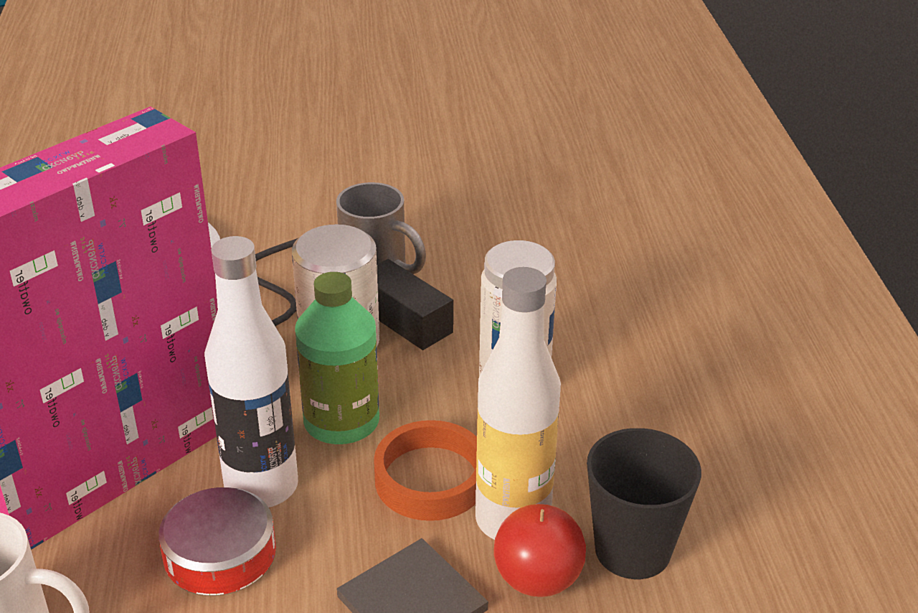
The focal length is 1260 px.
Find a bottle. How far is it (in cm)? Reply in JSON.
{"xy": [249, 381], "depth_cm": 92.7}
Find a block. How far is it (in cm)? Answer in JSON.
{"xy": [412, 306], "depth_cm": 115.5}
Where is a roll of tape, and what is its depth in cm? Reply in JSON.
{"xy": [425, 500], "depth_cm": 98.4}
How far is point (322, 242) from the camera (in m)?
1.11
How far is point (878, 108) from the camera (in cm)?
301.8
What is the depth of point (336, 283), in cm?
100.4
